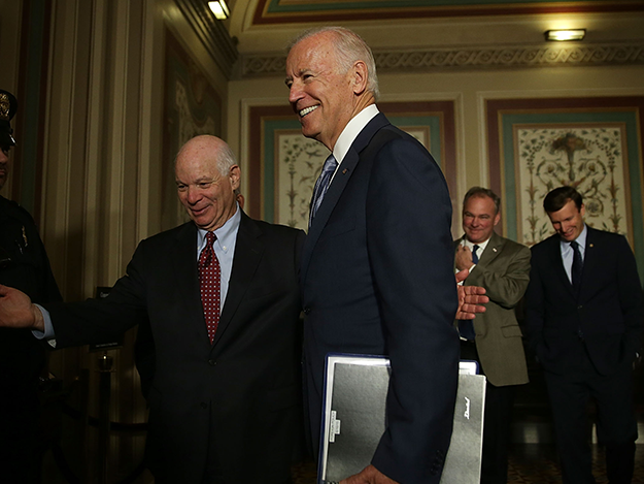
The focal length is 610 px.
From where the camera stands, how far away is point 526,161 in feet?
20.9

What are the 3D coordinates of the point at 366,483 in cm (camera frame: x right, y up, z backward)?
(9, -49, -124)

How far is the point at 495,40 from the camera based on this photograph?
253 inches

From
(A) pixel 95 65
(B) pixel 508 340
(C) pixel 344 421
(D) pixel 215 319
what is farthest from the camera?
(A) pixel 95 65

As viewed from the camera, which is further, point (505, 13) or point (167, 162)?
point (505, 13)

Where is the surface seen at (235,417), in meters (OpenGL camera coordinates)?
(-0.25, -0.51, -1.76)

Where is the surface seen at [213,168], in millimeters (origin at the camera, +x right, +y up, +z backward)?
(-349, 235, -1952)

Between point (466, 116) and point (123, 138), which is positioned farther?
point (466, 116)

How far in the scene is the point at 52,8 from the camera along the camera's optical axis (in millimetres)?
3514

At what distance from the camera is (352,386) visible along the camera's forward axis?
1274 millimetres

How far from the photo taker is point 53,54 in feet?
11.6

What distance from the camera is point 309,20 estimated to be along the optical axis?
654 centimetres

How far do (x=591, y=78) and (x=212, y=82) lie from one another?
12.6 feet

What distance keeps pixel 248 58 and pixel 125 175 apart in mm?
3189

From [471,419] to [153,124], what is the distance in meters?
3.24

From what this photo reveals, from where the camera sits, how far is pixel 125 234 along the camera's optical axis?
3.77 metres

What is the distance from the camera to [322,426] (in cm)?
128

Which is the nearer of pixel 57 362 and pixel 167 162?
pixel 57 362

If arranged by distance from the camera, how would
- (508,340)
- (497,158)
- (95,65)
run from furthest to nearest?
(497,158)
(95,65)
(508,340)

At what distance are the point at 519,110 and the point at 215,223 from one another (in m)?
5.16

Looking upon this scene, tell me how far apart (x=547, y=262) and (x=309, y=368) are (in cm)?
239

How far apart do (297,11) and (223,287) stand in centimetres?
527

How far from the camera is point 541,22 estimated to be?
644cm
